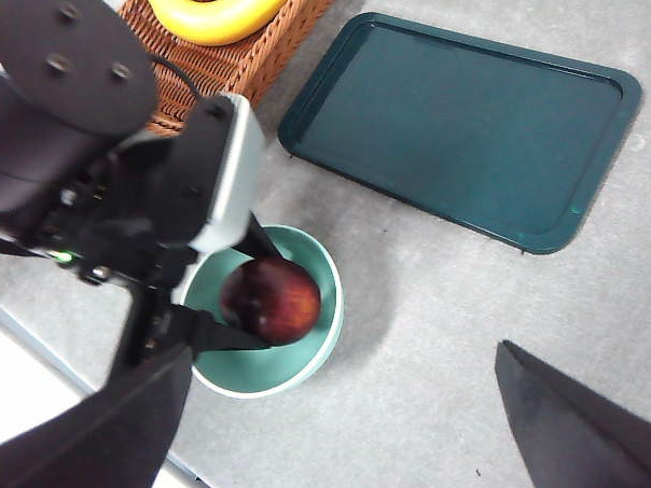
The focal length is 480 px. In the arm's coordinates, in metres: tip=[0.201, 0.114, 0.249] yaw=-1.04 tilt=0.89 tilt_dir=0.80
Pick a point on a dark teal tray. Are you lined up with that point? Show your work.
Dark teal tray: pixel (465, 125)
Where the gripper would land if lowered vertically: (452, 440)
Gap right in the image ≈ 0.035 m
Gap up in the image ≈ 0.238 m
Image right, in the arm's axes = (cos(yaw), sin(yaw)) = (cos(-1.04), sin(-1.04)) = (0.506, -0.862)
Image up, in the arm's axes = (-sin(yaw), cos(yaw)) = (0.862, 0.506)
Move = gap right * image right + gap up * image up = 0.035 * (0.506, -0.862) + 0.238 * (0.862, 0.506) = (0.223, 0.090) m
New position = tip + move = (0.201, 0.114) + (0.223, 0.090) = (0.424, 0.204) m
Length of the move = sqrt(0.223^2 + 0.090^2) = 0.240 m
Lined up (within 0.02 m)? 0.240 >= 0.02, so no
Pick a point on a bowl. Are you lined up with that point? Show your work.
Bowl: pixel (322, 333)
Where the gripper would land if lowered vertically: (452, 440)
Gap right in the image ≈ -0.082 m
Gap up in the image ≈ 0.070 m
Image right, in the arm's axes = (cos(yaw), sin(yaw)) = (cos(-1.04), sin(-1.04)) = (0.506, -0.862)
Image up, in the arm's axes = (-sin(yaw), cos(yaw)) = (0.862, 0.506)
Move = gap right * image right + gap up * image up = -0.082 * (0.506, -0.862) + 0.070 * (0.862, 0.506) = (0.019, 0.106) m
New position = tip + move = (0.201, 0.114) + (0.019, 0.106) = (0.220, 0.220) m
Length of the move = sqrt(0.019^2 + 0.106^2) = 0.108 m
Lined up (within 0.02 m)? 0.108 >= 0.02, so no
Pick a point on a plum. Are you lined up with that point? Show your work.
Plum: pixel (273, 298)
Where the gripper would land if lowered vertically: (452, 440)
Gap right in the image ≈ -0.093 m
Gap up in the image ≈ 0.077 m
Image right, in the arm's axes = (cos(yaw), sin(yaw)) = (cos(-1.04), sin(-1.04)) = (0.506, -0.862)
Image up, in the arm's axes = (-sin(yaw), cos(yaw)) = (0.862, 0.506)
Move = gap right * image right + gap up * image up = -0.093 * (0.506, -0.862) + 0.077 * (0.862, 0.506) = (0.019, 0.119) m
New position = tip + move = (0.201, 0.114) + (0.019, 0.119) = (0.220, 0.233) m
Length of the move = sqrt(0.019^2 + 0.119^2) = 0.121 m
Lined up (within 0.02 m)? 0.121 >= 0.02, so no
